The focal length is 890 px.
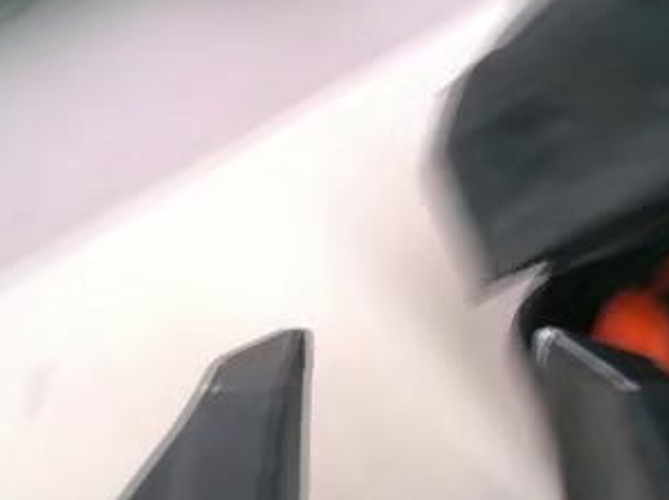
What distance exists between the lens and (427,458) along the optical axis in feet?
0.531

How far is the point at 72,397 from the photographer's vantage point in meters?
0.204

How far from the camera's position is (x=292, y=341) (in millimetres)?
83

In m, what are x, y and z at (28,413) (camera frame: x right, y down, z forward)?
(-0.071, 0.038, 0.205)

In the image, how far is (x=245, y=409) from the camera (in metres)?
0.071

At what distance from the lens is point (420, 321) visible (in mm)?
189

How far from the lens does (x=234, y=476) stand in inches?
2.48

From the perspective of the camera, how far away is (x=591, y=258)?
0.114m

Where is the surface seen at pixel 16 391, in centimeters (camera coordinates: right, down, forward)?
(-7.6, 3.4, 21.1)

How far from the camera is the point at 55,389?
0.208m

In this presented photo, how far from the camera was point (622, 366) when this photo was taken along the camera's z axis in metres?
0.077
